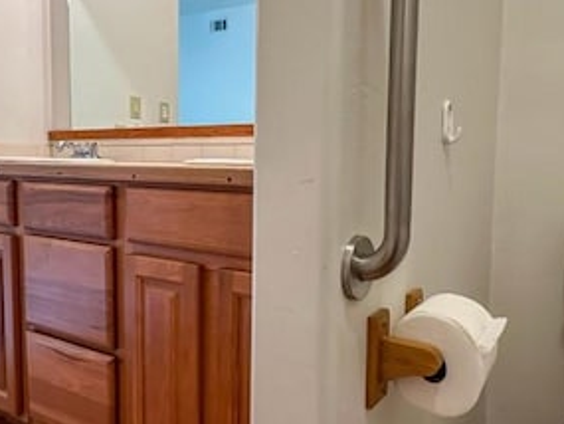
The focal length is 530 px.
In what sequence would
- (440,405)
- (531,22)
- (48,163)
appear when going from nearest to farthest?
(440,405), (531,22), (48,163)

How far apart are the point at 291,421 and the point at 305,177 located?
0.29 metres

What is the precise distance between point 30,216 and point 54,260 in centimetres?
16

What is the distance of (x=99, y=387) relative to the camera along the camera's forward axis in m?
1.35

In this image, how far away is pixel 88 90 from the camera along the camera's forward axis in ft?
7.07

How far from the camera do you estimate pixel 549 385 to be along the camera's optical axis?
1.28 meters

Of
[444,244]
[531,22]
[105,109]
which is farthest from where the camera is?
[105,109]

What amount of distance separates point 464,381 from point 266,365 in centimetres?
27

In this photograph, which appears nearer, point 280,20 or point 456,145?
point 280,20

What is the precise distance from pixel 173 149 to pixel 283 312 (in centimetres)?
136

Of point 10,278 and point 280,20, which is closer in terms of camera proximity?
point 280,20

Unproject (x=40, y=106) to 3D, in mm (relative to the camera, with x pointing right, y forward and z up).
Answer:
(-978, 2256, 434)

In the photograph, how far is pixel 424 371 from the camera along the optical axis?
0.70 metres

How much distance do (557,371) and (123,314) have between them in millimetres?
1058

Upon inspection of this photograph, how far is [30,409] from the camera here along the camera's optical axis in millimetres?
1565

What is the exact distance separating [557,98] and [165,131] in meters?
1.25

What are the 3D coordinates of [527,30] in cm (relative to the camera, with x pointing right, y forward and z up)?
(59, 123, 43)

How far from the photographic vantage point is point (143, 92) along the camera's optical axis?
199cm

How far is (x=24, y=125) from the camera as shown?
2.22 metres

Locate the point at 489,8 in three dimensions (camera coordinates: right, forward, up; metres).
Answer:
(0.47, 1.16, 0.46)

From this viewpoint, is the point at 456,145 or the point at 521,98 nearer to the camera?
the point at 456,145

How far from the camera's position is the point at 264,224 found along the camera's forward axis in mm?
624

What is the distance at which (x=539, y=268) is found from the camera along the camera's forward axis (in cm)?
126
